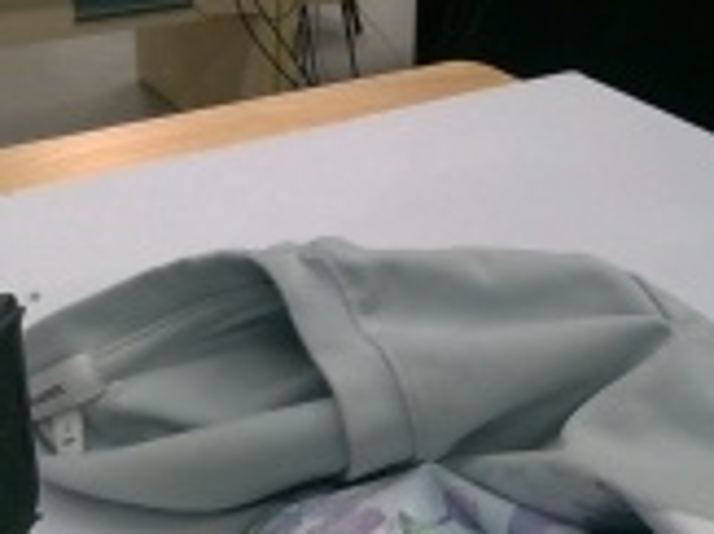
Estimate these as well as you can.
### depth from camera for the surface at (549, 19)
Roughly 126.3 cm.

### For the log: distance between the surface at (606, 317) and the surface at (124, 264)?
About 21.9 cm.

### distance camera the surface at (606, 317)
26.9 cm.

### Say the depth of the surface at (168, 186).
Estimated at 47.3 cm.

